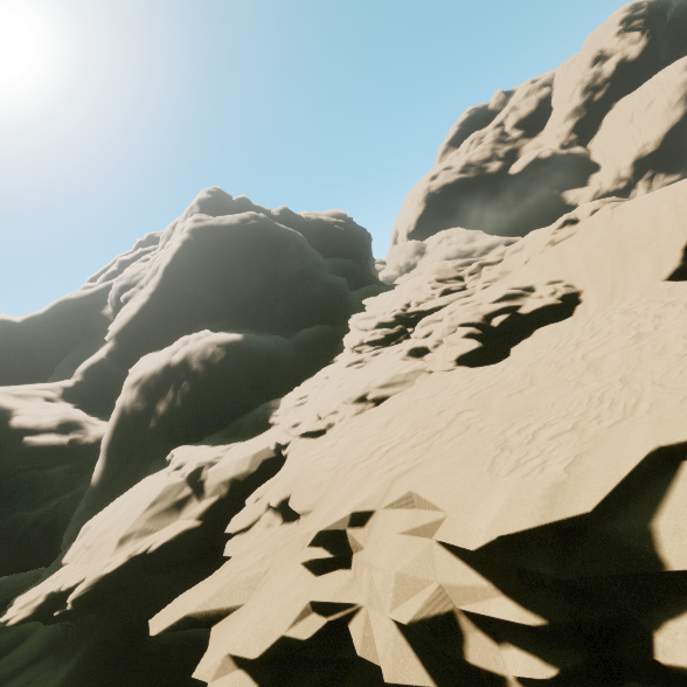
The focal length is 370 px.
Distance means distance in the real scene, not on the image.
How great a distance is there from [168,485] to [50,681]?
720 centimetres

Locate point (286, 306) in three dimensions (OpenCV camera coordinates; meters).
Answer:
(-5.73, -3.72, 37.52)

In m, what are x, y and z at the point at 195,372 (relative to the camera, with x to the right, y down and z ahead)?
(-9.27, 1.78, 23.27)

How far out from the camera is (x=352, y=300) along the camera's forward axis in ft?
131

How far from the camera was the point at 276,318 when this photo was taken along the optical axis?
36820mm

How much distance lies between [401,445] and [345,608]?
282 cm

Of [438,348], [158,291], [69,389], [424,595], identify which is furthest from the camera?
[158,291]

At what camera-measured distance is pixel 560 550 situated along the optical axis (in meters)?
2.26

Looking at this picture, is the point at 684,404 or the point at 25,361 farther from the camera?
the point at 25,361

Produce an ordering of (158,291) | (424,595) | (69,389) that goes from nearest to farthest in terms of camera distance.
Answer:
(424,595) < (69,389) < (158,291)

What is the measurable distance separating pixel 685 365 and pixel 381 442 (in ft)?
16.0

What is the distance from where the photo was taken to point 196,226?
4044 cm

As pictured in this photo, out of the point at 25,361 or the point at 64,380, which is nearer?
the point at 64,380

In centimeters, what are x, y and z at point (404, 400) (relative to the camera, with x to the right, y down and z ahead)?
(173, 161, 1065)

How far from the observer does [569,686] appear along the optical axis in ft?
7.01

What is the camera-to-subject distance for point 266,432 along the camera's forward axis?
1872cm

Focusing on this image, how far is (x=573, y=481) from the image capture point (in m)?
2.41

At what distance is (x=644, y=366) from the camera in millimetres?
4162

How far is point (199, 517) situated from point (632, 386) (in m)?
15.2

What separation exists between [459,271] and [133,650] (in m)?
21.6

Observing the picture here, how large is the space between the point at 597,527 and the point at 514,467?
34.8 inches

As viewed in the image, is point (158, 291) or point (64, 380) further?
point (158, 291)

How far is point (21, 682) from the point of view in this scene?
13869mm
